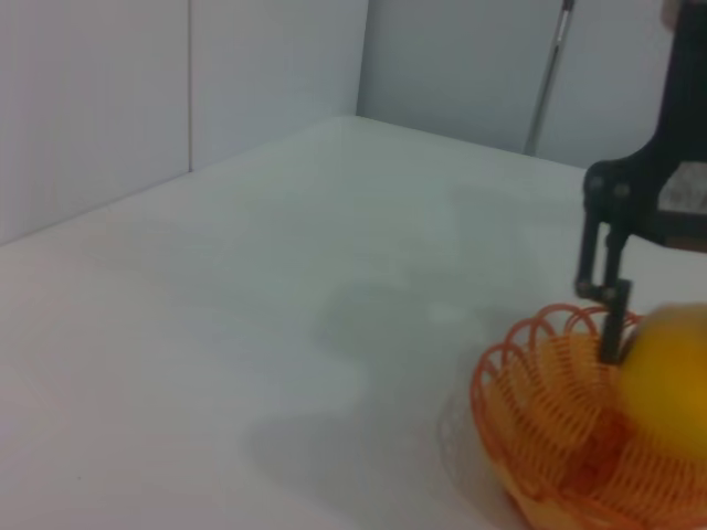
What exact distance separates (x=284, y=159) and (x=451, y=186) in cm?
19.7

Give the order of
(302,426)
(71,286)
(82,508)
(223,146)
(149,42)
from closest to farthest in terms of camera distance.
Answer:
1. (82,508)
2. (302,426)
3. (71,286)
4. (149,42)
5. (223,146)

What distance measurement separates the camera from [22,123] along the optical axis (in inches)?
20.21

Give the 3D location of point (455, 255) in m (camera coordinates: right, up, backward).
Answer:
(0.098, 0.011, -0.600)

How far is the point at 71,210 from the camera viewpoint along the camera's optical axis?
0.581m

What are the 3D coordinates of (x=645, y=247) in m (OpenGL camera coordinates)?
(0.293, 0.020, -0.664)

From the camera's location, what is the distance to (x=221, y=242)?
57.4 cm

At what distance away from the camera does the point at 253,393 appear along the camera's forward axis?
39.7 centimetres

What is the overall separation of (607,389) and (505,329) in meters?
0.120

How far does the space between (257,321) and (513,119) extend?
615mm

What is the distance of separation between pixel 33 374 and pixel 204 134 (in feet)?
1.275

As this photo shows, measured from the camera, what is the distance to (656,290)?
0.582m

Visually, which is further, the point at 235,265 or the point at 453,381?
the point at 235,265

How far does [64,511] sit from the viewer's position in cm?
30.8

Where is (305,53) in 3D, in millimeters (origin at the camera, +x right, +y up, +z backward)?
(-52, 274, -863)

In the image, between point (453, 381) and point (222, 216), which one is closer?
point (453, 381)

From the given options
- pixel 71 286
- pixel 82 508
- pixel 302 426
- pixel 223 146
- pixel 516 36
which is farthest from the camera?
pixel 516 36

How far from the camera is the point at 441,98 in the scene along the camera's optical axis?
0.989m

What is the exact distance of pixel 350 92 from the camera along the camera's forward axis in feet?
3.331

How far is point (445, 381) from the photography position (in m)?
0.429

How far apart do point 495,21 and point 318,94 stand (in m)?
0.257

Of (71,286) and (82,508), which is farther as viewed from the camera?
(71,286)

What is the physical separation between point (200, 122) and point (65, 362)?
0.369 m
